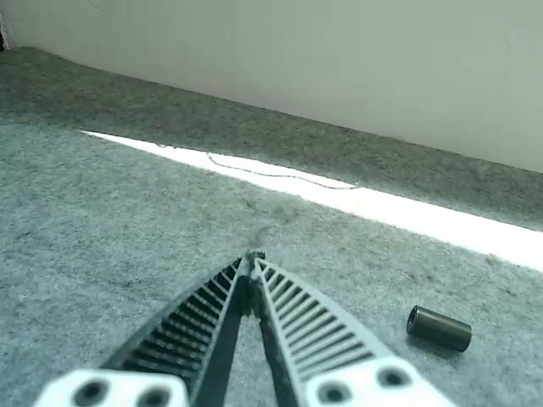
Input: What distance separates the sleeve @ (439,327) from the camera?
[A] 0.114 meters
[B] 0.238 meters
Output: [B]
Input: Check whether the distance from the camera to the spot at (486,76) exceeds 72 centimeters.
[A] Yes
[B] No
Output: [B]
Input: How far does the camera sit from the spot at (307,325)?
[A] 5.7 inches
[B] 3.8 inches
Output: [B]
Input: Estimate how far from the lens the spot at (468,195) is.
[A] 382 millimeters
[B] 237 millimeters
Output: [A]
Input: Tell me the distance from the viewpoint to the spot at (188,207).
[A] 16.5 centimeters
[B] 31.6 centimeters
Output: [B]
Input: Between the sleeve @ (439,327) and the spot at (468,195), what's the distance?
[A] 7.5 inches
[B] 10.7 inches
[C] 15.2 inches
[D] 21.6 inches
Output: [A]
